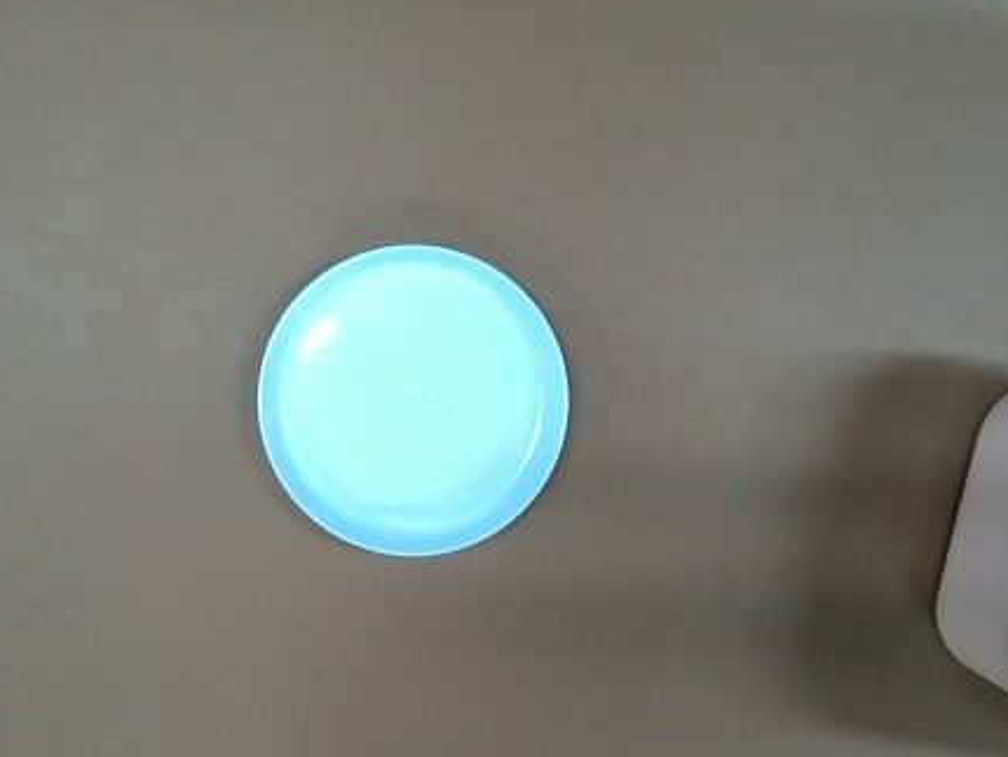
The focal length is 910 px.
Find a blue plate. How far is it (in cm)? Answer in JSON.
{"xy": [416, 385], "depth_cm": 55.6}
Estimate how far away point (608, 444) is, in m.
0.577
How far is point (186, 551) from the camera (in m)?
0.564
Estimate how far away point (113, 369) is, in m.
0.546
